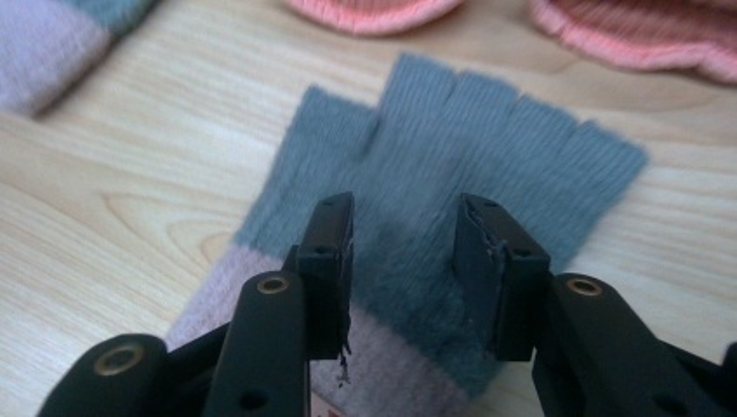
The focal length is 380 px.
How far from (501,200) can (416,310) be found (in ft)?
0.133

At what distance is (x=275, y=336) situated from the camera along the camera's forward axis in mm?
57

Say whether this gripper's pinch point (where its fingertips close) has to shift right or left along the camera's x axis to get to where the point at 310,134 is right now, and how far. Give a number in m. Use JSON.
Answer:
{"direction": "left", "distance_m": 0.030}

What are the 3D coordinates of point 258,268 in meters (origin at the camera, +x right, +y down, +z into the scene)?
(-0.035, 0.019, 0.120)

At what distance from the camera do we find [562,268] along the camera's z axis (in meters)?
0.107

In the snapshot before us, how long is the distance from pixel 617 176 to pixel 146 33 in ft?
0.680

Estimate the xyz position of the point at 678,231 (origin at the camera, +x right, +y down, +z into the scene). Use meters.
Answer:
(0.105, 0.008, 0.126)

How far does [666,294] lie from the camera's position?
119 millimetres

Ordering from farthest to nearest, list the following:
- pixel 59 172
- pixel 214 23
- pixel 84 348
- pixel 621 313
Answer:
pixel 214 23
pixel 59 172
pixel 84 348
pixel 621 313

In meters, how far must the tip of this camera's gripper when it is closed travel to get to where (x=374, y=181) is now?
0.019

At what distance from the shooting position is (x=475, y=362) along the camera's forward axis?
0.091 meters

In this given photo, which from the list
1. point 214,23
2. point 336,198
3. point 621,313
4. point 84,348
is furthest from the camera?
point 214,23

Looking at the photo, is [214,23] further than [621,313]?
Yes

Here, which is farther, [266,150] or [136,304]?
[266,150]

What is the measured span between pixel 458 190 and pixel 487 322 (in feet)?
0.153

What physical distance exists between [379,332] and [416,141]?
0.203 ft

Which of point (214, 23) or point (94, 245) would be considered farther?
point (214, 23)

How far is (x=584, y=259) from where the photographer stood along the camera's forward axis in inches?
4.62

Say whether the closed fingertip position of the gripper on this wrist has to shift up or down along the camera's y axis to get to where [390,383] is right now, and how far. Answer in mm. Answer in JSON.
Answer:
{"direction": "down", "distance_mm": 33}

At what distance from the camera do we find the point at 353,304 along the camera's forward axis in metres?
0.100

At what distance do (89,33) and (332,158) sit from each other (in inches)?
5.04

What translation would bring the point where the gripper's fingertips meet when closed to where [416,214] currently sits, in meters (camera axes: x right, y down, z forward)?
(0.005, -0.007, -0.004)

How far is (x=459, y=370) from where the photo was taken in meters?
0.090

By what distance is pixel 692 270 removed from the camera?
0.397 feet

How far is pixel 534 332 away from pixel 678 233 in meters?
0.093

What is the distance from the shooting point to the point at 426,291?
0.099 meters

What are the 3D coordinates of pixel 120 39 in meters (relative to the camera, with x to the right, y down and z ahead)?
(-0.116, -0.080, 0.176)
